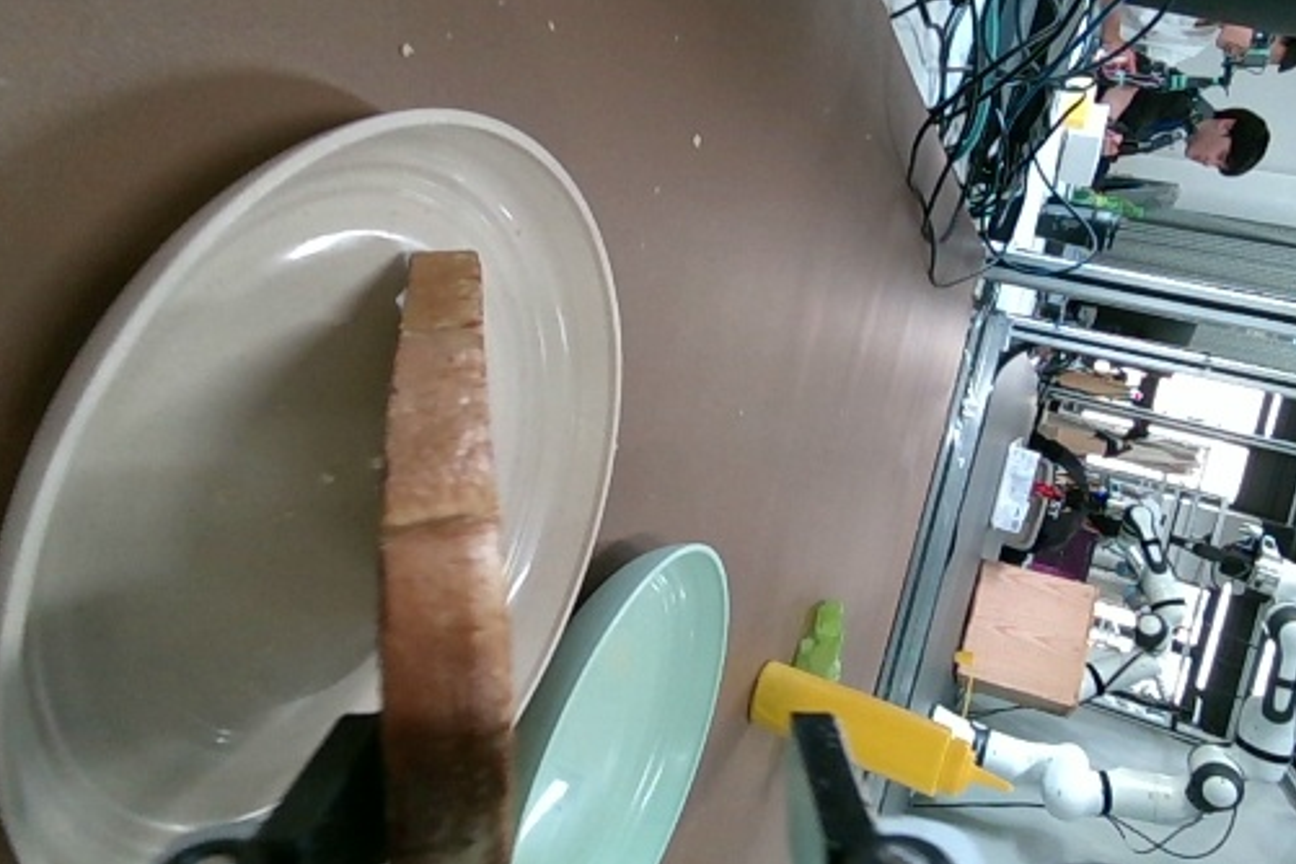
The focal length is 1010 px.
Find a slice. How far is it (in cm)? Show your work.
Position in the image: (446, 627)
Opposite edges: (380, 622), (507, 618)
Apparent span = √((507 − 380)² + (622 − 618)²) = 127 px
Physical span ≈ 1.7 cm
Depth = focal length × physical span / apparent span = 1010 × 1.7 / 127 = 13.5 cm
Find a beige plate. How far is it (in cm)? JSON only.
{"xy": [182, 598], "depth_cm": 20.5}
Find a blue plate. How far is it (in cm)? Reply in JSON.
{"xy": [611, 730], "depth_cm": 45.6}
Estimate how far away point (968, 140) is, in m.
0.944
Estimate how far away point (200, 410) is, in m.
0.198
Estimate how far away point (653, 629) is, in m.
0.463
